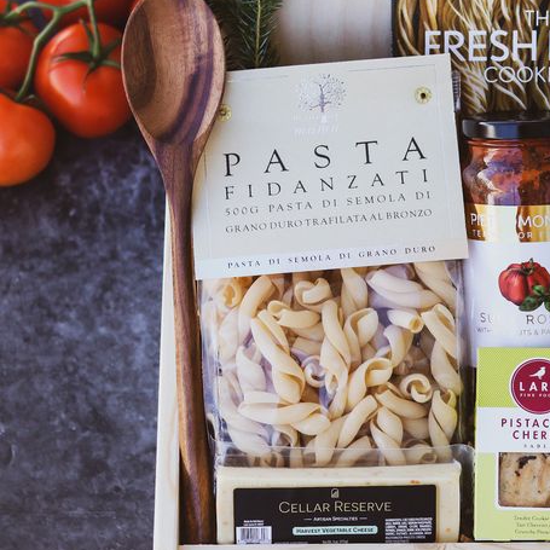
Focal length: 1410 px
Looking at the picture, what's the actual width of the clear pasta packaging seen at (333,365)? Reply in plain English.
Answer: The clear pasta packaging seen at (333,365) is approximately 5.6 inches in width.
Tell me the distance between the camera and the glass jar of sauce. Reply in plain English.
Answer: Seen from the camera, the glass jar of sauce lies at a depth of 30.6 inches.
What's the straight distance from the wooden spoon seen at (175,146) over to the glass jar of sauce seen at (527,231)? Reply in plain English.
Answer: The direct distance between the wooden spoon seen at (175,146) and the glass jar of sauce seen at (527,231) works out to 7.9 inches.
